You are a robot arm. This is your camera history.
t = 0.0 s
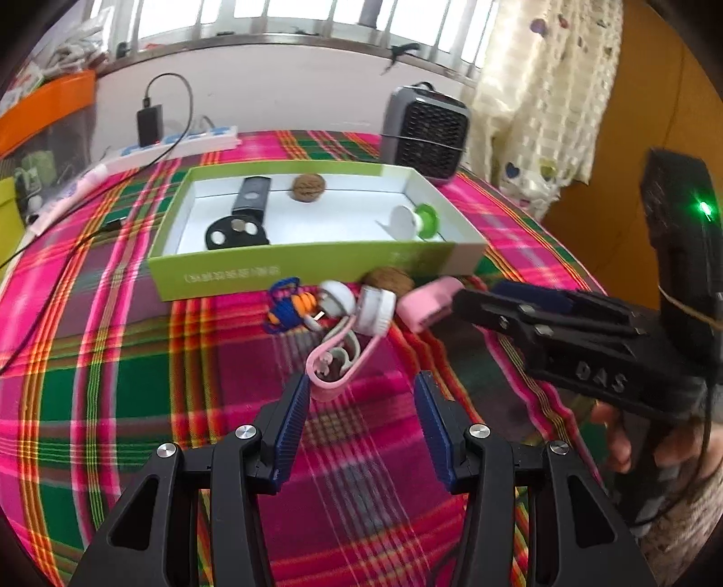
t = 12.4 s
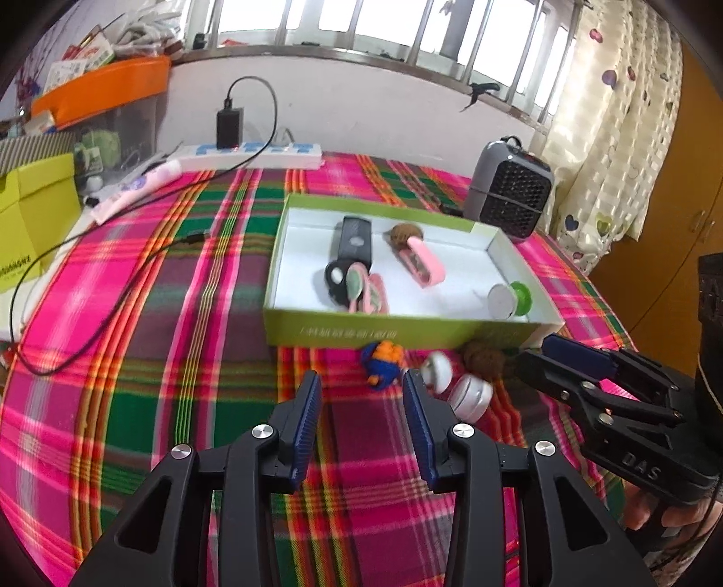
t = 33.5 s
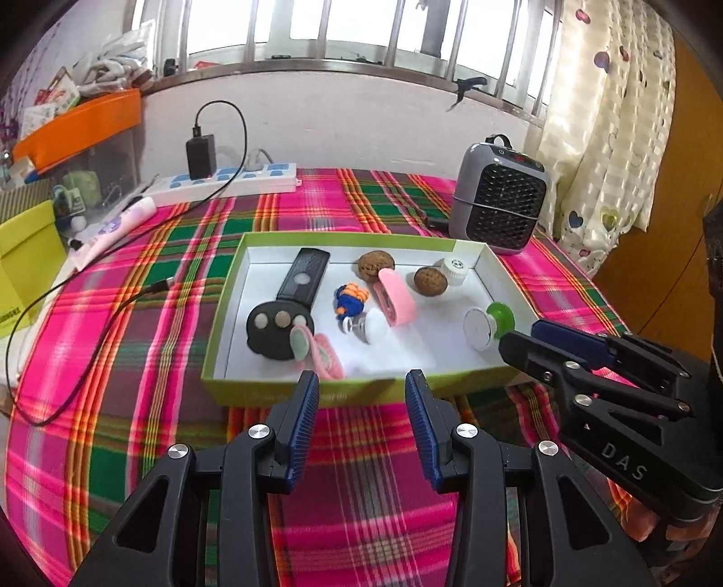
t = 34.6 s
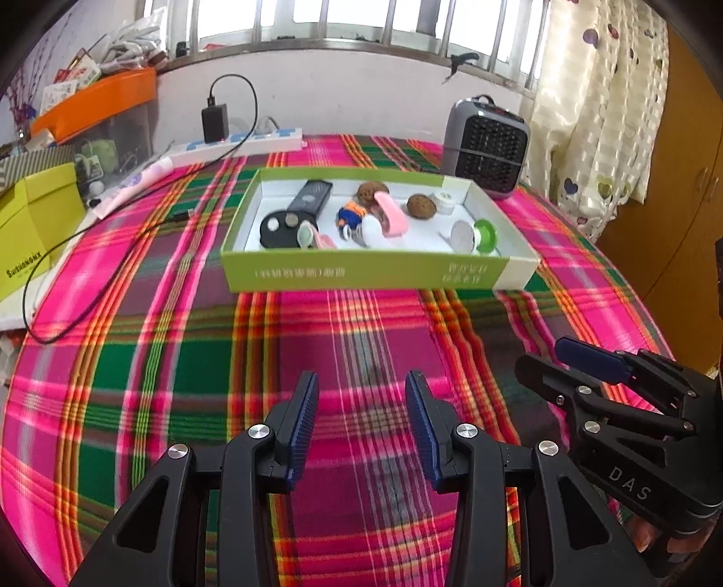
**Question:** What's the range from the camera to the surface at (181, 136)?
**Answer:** 439 millimetres.

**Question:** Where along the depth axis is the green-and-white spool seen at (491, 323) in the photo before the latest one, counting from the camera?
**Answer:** 188 millimetres.

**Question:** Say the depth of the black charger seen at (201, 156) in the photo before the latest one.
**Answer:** 316 millimetres.

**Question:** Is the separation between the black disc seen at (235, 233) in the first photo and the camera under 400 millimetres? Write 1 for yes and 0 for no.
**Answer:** 1

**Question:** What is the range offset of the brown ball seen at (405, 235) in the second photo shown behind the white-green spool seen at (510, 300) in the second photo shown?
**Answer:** 42 millimetres.

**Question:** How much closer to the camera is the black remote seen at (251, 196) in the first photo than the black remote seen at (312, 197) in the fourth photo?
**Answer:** 31 millimetres.

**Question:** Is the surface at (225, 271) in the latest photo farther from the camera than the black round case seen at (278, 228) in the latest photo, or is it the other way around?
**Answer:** The black round case seen at (278, 228) in the latest photo.

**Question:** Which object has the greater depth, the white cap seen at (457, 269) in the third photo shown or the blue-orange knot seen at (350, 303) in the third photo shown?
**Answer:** The white cap.

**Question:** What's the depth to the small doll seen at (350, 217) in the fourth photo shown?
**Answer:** 230 millimetres.

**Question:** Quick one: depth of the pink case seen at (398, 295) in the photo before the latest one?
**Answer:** 207 millimetres.

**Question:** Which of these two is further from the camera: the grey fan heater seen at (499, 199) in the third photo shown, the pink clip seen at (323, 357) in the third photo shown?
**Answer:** The grey fan heater.

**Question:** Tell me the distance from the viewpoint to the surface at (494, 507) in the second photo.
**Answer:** 45 millimetres.

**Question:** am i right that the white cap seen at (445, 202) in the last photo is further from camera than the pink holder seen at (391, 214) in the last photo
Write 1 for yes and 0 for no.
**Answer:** 1

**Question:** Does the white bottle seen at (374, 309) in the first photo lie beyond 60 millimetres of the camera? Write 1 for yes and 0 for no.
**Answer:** 1

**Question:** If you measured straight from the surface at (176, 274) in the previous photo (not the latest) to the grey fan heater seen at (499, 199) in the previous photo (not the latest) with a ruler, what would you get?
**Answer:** 346 millimetres.

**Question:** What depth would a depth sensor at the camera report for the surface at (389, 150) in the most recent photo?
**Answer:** 437 millimetres.

